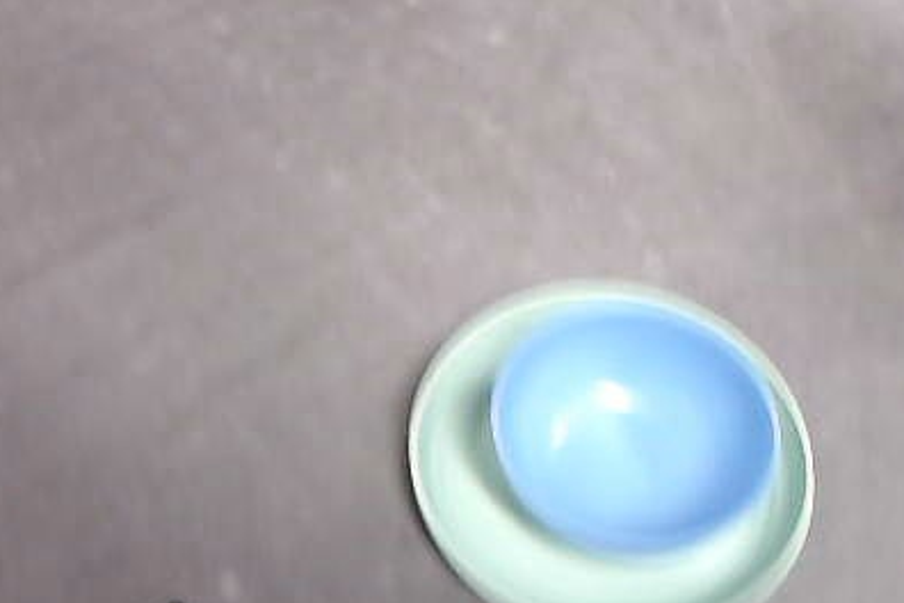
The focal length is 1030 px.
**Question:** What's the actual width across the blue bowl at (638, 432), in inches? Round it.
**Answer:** approx. 5 in

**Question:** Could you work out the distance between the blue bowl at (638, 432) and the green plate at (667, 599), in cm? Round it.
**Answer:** approx. 9 cm

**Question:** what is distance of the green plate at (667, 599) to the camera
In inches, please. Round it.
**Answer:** approx. 19 in

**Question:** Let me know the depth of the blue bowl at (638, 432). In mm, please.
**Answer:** approx. 540 mm

